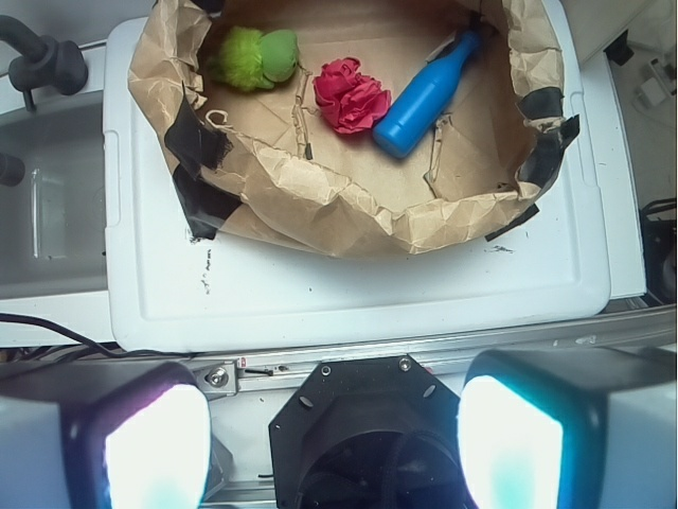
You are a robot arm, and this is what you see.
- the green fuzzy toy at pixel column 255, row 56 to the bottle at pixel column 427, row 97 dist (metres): 0.134
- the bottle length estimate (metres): 0.117
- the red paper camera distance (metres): 0.253
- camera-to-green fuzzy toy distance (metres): 0.259
